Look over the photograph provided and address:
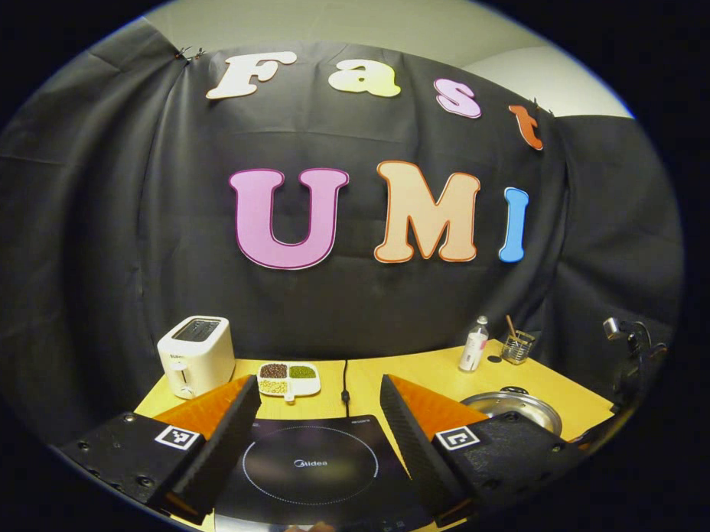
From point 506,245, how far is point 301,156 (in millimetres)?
690

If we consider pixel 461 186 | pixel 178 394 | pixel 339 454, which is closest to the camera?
pixel 339 454

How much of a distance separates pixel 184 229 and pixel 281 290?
33.8 cm

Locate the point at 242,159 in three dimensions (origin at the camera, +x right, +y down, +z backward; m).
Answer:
(-0.287, -0.325, -0.538)

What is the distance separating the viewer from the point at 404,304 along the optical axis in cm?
67.6

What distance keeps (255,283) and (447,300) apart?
557mm

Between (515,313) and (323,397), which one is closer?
(323,397)

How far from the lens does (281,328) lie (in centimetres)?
62.8

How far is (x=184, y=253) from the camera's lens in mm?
549

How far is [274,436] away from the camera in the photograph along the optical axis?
0.28 meters

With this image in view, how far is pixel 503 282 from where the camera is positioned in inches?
28.80

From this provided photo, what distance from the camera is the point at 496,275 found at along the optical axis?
719 millimetres

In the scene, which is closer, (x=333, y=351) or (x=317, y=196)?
(x=317, y=196)

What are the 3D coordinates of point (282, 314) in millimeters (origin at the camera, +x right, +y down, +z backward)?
(-192, 149, -623)

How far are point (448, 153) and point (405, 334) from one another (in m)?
0.62

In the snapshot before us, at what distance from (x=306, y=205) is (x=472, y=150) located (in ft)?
1.84

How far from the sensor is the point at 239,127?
1.705ft

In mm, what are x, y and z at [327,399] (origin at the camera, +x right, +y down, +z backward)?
(-52, 335, -464)

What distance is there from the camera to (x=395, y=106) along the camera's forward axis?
1.893 feet

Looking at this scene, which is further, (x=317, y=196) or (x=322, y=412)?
(x=317, y=196)

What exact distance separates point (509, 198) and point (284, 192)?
0.70m

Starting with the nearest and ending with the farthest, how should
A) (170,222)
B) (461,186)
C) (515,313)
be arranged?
(170,222)
(461,186)
(515,313)

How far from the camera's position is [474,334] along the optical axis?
576mm
